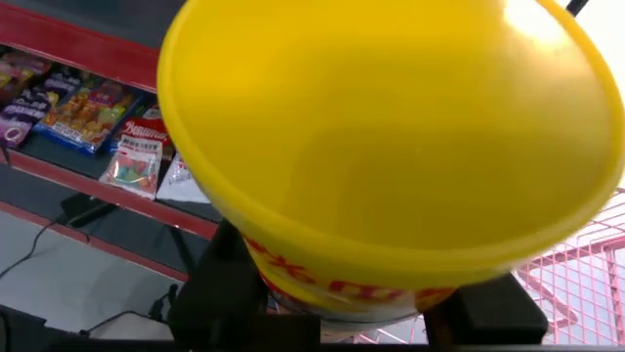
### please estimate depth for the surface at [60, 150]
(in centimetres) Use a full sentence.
From the lens, the surface at [60, 150] is about 69.5 cm away.

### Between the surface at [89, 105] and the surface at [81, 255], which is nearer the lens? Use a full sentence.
Of the surface at [81, 255] and the surface at [89, 105], the one in front from the camera's view is the surface at [89, 105].

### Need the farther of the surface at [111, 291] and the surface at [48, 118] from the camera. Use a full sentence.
Of the surface at [111, 291] and the surface at [48, 118], the more distant from the viewpoint is the surface at [111, 291].

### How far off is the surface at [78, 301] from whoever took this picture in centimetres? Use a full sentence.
In this image, the depth of the surface at [78, 301] is roughly 103.7 cm.

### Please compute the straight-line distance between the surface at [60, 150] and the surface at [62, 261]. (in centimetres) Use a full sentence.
A string stretched from the surface at [60, 150] to the surface at [62, 261] would measure 59.9 cm.

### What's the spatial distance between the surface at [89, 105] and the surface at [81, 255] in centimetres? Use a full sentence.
The real-world distance between the surface at [89, 105] and the surface at [81, 255] is approximately 62.8 cm.

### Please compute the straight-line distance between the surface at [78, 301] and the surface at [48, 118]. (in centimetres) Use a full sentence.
In the real scene, the surface at [78, 301] and the surface at [48, 118] are separated by 65.3 cm, point to point.

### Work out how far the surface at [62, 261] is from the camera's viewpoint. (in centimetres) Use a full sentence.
The estimated depth of the surface at [62, 261] from the camera is 108.3 cm.

